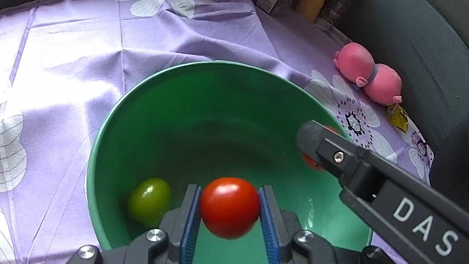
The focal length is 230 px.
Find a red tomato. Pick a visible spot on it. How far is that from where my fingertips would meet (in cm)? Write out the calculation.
Where the fingertips would meet: at (232, 194), depth ≈ 13.1 cm
Red tomato: at (230, 208), depth ≈ 11.2 cm
Forward = object depth - fingertip depth = 11.2 - 13.1 = -1.9 cm
Right of the fingertips ≈ -0.1 cm
Down from the fingertips ≈ 0.2 cm
Total distance = sqrt(forward^2 + right^2 + down^2) = sqrt((-1.9)^2 + (-0.1)^2 + 0.2^2) = 1.9 cm
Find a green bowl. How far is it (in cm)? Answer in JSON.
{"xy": [199, 123], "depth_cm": 22.2}
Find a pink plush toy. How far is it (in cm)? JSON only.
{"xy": [379, 81], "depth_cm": 41.9}
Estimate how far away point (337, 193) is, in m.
0.19
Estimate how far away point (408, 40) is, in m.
0.47
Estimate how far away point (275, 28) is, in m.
0.45
